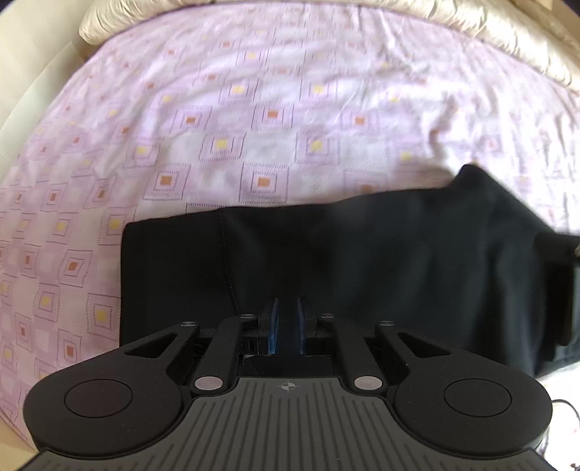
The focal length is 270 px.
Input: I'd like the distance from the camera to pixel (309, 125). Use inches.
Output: 9.6 in
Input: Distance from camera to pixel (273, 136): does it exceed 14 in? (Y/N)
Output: N
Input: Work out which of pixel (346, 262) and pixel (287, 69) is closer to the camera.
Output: pixel (346, 262)
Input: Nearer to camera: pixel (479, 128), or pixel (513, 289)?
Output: pixel (513, 289)
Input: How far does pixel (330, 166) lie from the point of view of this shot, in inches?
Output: 9.1 in
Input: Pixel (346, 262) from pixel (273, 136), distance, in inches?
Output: 5.5 in
